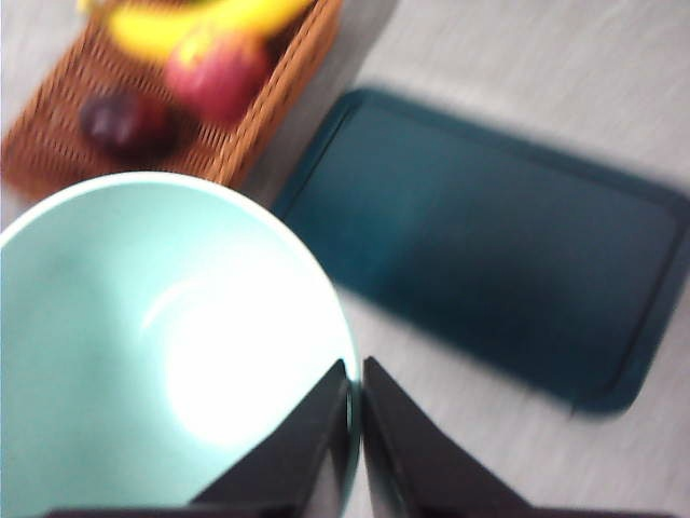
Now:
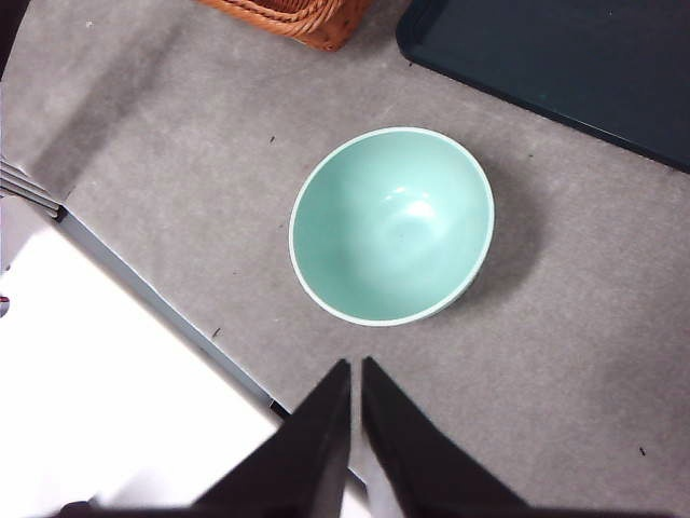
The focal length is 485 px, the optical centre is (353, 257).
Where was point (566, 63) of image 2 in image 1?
[424, 277]
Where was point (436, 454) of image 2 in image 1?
on the gripper
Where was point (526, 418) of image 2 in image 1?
out of view
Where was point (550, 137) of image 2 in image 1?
[415, 356]
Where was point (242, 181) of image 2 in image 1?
hidden
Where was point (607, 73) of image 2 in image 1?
[461, 291]
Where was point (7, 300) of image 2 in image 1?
out of view
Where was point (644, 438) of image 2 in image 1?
out of view
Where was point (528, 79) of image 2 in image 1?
[390, 293]
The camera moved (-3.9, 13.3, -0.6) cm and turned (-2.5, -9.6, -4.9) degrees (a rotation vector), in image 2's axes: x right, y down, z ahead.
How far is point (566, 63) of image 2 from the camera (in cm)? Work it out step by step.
In image 1: (424, 277)
Lens distortion: small
With the camera's turn undone = (424, 277) rotated by (2.5, 9.6, 4.9) degrees = (509, 266)
Disparity in y = 266 - 63 = 203 px
Pixels from centre = 266 - 257 = 9 px
Depth = (focal length · move down - pixels from centre · move ahead) / disparity = (485 · 13.3 - 9 · (-0.6)) / 203 = (6450.5 - (-5.4)) / 203 = 6455.9 / 203 = 31.8 cm
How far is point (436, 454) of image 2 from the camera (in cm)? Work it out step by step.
In image 1: it moves with the camera, so can't triangulate
Depth ≈ 7.8 cm
